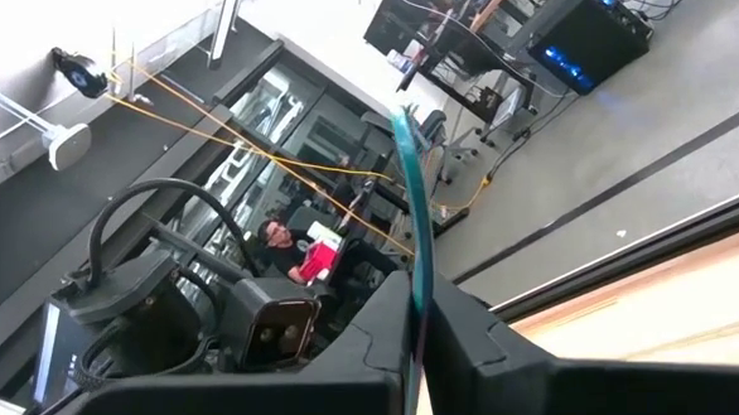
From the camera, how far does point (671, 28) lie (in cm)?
230.0

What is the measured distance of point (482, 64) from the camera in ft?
10.378

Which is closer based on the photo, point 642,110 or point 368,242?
point 642,110

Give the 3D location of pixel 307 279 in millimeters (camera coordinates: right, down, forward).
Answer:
(-446, 516, 2923)

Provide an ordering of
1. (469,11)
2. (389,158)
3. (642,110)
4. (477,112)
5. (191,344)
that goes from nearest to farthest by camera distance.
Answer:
(191,344)
(642,110)
(469,11)
(477,112)
(389,158)

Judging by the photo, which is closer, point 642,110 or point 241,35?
point 642,110

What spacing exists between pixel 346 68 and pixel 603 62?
260.2 centimetres

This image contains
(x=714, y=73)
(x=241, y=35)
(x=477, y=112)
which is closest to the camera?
(x=714, y=73)

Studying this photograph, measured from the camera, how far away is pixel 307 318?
27.3 centimetres

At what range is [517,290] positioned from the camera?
214.1 centimetres

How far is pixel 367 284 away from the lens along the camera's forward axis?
3.325 metres

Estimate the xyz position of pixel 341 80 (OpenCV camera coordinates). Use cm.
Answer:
(-30.7, -138.4, 447.0)

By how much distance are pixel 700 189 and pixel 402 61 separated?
2.404m

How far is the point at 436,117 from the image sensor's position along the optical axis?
13.587 feet

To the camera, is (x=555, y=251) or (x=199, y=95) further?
(x=199, y=95)

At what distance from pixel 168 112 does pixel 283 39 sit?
146.7 cm

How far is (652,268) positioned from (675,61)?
2.267m

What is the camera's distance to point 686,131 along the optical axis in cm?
173.9

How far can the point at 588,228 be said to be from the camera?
1.927 metres

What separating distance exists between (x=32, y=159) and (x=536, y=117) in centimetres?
407.6

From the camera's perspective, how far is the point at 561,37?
8.179ft

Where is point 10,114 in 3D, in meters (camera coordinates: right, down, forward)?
(-2.587, -0.672, 2.941)

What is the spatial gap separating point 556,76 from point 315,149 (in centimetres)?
236.3
